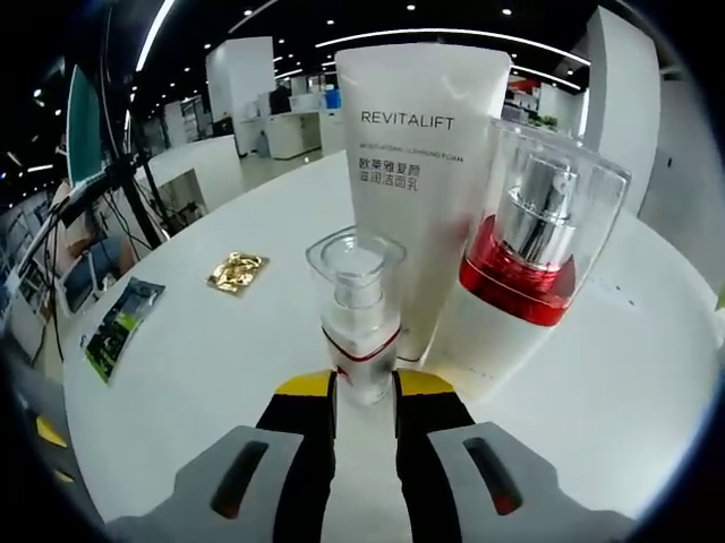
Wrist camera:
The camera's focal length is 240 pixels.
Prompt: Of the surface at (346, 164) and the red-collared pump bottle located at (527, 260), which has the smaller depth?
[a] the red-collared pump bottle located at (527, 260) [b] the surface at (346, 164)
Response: a

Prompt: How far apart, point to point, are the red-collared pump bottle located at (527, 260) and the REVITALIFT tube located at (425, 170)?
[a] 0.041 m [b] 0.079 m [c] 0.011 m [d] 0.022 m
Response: a

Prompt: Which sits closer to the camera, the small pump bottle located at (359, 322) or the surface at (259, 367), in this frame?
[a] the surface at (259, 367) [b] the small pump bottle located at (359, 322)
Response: b

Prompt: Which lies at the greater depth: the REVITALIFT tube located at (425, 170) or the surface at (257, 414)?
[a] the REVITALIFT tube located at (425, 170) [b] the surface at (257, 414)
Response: b

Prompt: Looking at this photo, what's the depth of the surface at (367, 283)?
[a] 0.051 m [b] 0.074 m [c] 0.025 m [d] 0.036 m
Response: b

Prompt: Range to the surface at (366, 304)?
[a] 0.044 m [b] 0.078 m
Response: b

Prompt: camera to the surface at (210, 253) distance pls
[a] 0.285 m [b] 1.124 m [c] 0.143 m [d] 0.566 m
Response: a

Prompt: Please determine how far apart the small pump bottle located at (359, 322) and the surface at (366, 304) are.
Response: 0.008 m

